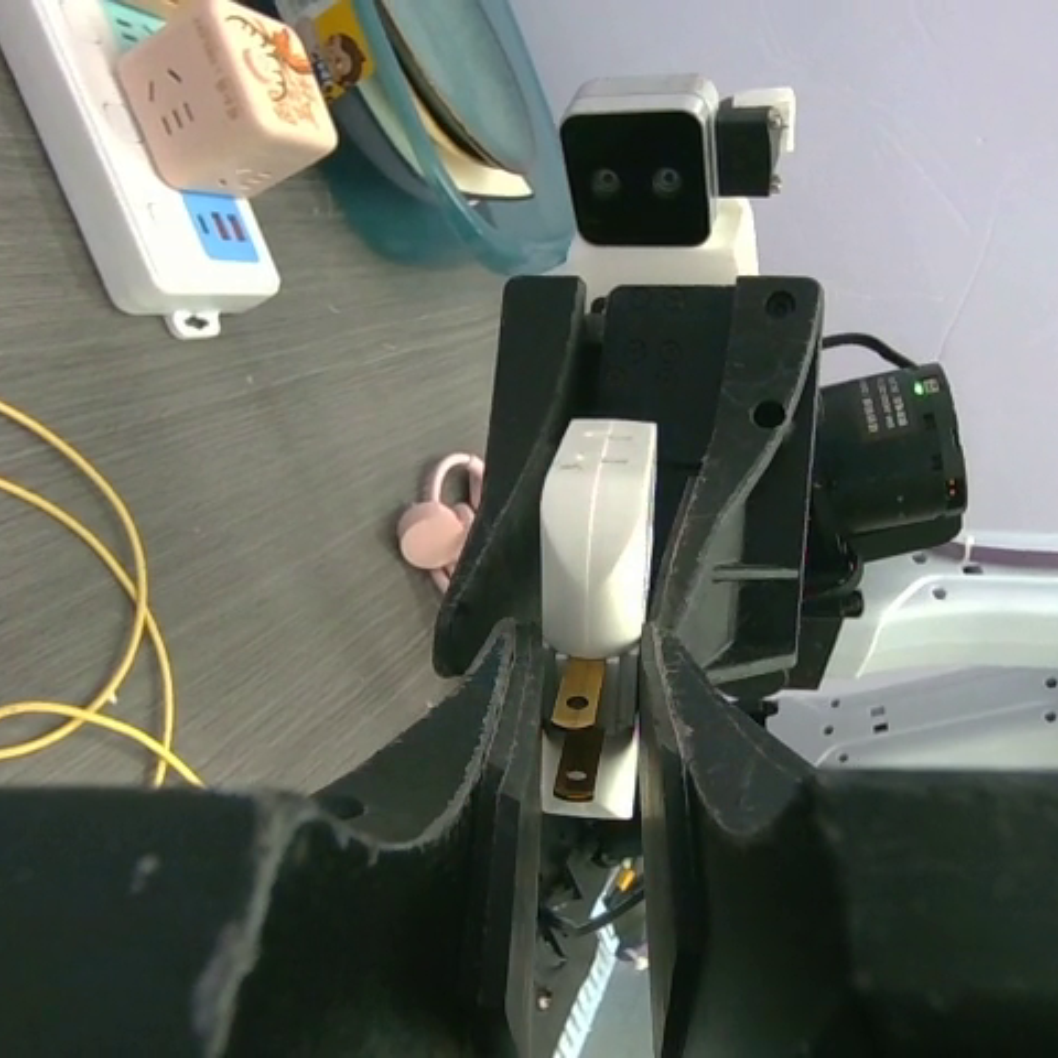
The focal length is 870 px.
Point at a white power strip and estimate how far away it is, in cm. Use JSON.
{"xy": [177, 254], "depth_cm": 35.7}
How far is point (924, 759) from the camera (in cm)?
45.8
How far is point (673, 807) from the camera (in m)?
0.069
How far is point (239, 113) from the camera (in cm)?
33.9
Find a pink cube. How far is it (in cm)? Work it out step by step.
Position in the image: (221, 89)
Opposite edges: (141, 131), (310, 60)
Span in the image = √((310 − 141)² + (131 − 60)²) = 183 px
True span ≈ 7.7 cm
Depth = focal length × true span / span in the image = 870 × 7.7 / 183 = 36.6 cm
